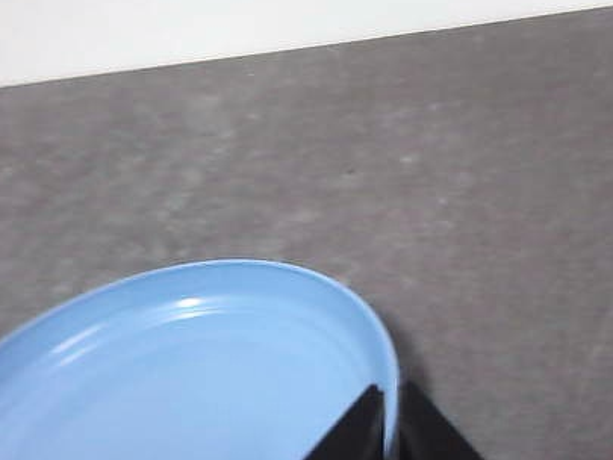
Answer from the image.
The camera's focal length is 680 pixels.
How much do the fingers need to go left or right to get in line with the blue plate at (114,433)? From here, 11.1 cm to the left.
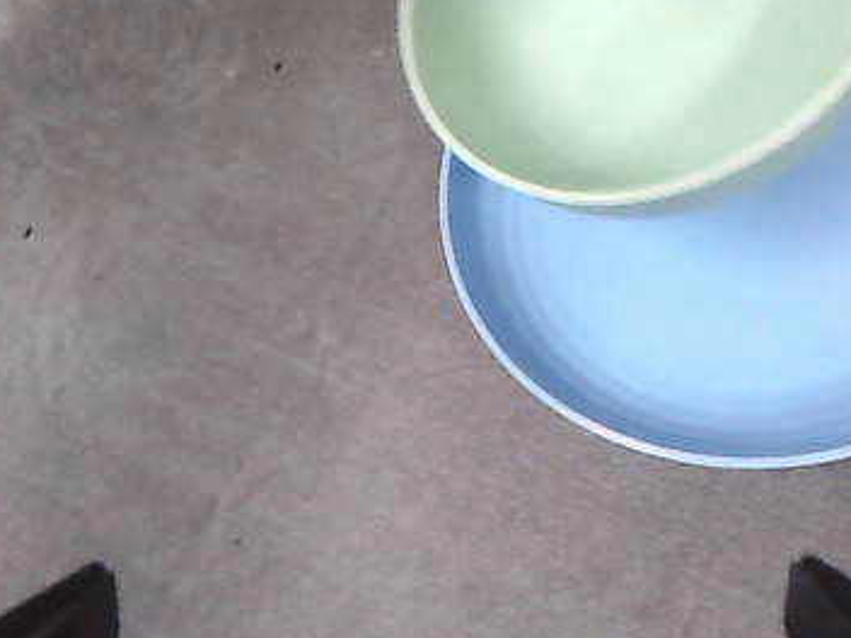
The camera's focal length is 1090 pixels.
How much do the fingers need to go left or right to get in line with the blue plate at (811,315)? From here, 11.0 cm to the right.
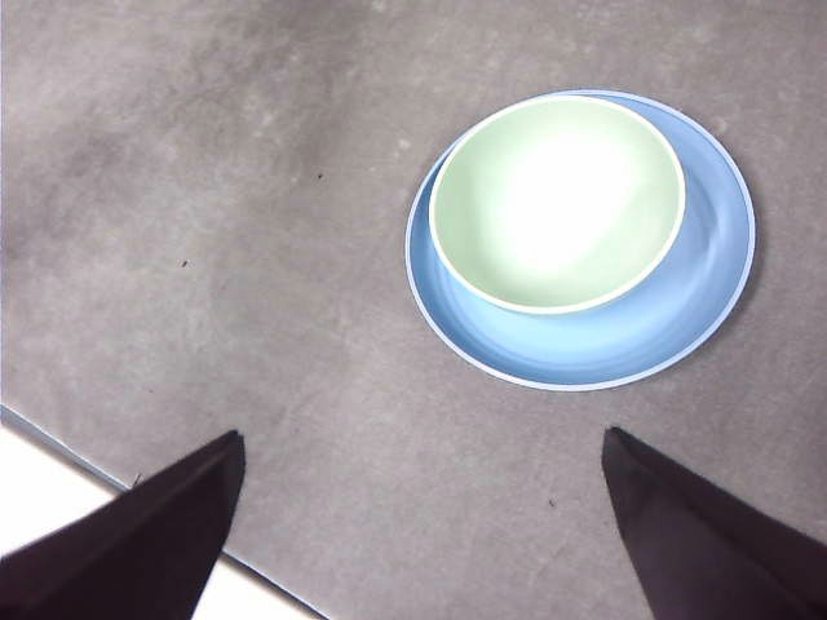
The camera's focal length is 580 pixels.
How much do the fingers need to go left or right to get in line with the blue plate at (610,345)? From here, 10.7 cm to the right.
